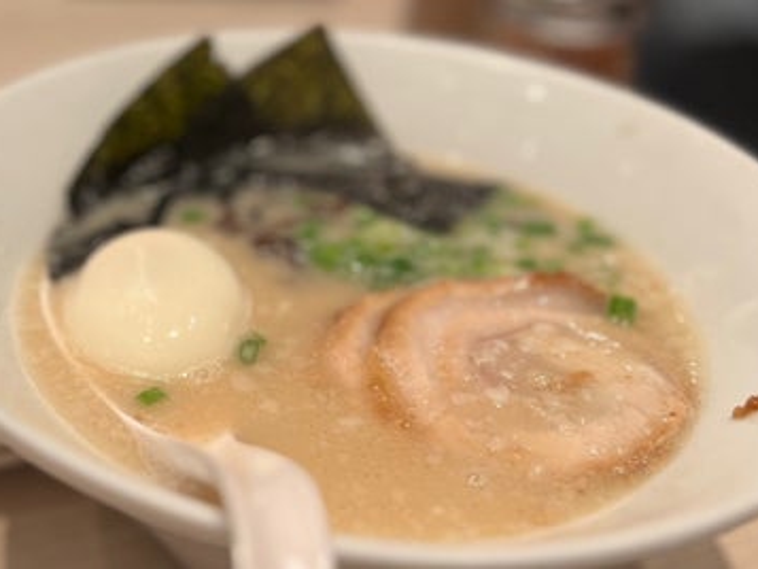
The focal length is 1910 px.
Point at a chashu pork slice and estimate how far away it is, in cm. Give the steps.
Position in the image: (512, 372)
Endpoints: (334, 330), (691, 410)
Size in pixels = √((691 - 334)² + (410 - 330)²) = 366 px
Real size ≈ 8.3 cm
Distance = focal length × real size / size in pixels = 1910 × 8.3 / 366 = 43.3 cm
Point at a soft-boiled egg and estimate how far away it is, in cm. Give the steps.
Position in the image: (156, 304)
Endpoints: (62, 308), (249, 302)
Size in pixels = √((249 - 62)² + (308 - 302)²) = 187 px
Real size ≈ 4.4 cm
Distance = focal length × real size / size in pixels = 1910 × 4.4 / 187 = 44.9 cm
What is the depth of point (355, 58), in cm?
52.4
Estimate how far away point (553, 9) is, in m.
0.652
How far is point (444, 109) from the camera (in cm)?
52.7
